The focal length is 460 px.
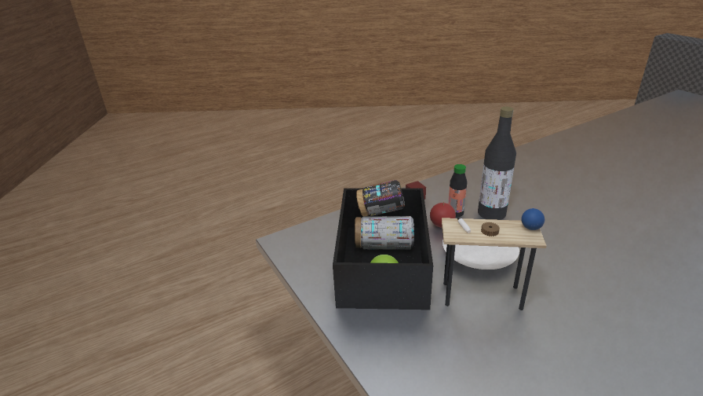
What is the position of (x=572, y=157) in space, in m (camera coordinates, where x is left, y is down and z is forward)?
(-0.731, -0.134, 1.537)

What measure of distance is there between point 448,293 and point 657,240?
590mm

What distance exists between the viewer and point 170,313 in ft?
6.205

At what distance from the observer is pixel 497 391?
808mm

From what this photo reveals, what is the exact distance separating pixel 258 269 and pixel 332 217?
93.7cm

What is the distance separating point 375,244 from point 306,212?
141.2 cm

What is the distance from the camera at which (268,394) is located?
5.106ft

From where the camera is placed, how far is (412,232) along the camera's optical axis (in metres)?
1.100

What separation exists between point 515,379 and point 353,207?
559mm

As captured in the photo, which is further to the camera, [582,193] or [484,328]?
[582,193]

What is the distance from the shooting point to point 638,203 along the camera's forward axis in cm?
129.0

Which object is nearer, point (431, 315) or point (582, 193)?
point (431, 315)

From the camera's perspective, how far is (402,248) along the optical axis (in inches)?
44.21

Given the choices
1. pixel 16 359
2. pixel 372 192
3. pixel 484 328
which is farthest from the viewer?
pixel 16 359

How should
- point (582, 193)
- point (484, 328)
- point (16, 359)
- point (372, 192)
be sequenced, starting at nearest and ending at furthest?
point (484, 328) < point (372, 192) < point (582, 193) < point (16, 359)

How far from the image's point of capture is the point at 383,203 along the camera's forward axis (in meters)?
1.094

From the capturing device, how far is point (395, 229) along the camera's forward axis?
1.102m

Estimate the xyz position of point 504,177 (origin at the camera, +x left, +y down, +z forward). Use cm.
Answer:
(-38.7, -5.3, 117.6)

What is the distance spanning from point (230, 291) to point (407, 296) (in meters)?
1.227

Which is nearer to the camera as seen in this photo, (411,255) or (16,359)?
(411,255)

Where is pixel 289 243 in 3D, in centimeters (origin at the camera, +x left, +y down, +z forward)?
(16.0, 11.8, 119.2)

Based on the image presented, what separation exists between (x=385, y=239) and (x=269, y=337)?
0.883 meters

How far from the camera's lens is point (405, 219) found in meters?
1.117
